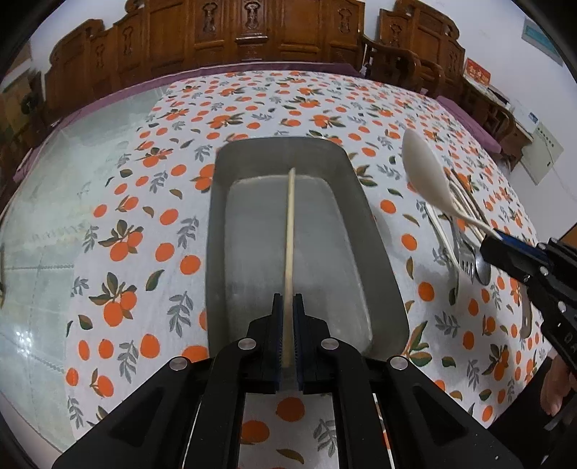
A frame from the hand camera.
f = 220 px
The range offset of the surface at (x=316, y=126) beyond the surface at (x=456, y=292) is 4.7in.
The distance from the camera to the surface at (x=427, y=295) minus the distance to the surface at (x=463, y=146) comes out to -7.1in.
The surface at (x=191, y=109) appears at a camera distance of 13.1in.
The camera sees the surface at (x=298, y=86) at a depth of 15.8in.
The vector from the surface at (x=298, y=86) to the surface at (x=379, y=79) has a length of 25.0in.
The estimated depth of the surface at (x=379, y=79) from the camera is 28.5in.
